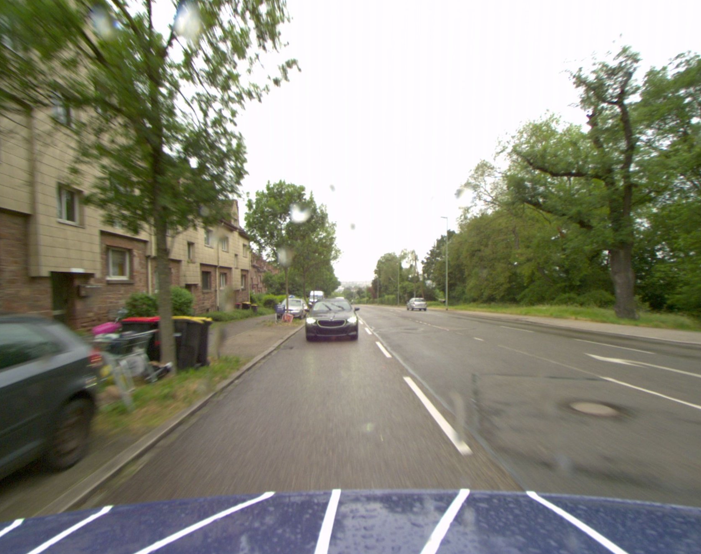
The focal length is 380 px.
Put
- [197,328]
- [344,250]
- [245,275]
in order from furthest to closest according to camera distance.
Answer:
[344,250]
[245,275]
[197,328]

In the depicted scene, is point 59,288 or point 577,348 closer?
point 577,348

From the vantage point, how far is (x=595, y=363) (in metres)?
8.21

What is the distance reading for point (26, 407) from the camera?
9.11 feet

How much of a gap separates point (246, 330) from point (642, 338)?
15693mm

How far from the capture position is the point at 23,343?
10.0ft

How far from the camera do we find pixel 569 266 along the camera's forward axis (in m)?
40.8

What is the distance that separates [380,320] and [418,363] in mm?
14734

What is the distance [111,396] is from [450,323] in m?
16.9

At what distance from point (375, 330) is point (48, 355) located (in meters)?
14.2

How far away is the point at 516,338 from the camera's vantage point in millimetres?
12604

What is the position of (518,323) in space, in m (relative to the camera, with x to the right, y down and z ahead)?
(8.92, 2.49, 20.52)

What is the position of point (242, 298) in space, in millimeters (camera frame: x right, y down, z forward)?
(-9207, 1845, 31516)

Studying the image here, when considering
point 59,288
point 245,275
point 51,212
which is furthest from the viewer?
point 245,275

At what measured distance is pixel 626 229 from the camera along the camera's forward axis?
22161 mm

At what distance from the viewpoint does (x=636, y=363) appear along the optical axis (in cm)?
830

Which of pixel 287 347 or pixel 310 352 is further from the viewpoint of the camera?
pixel 287 347

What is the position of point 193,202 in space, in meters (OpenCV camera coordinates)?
(-2.48, -1.16, 5.94)

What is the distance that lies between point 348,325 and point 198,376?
6584mm

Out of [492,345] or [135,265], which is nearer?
[492,345]

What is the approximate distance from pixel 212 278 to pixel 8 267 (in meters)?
15.2

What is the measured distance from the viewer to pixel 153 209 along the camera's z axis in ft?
20.5

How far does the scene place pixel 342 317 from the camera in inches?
544
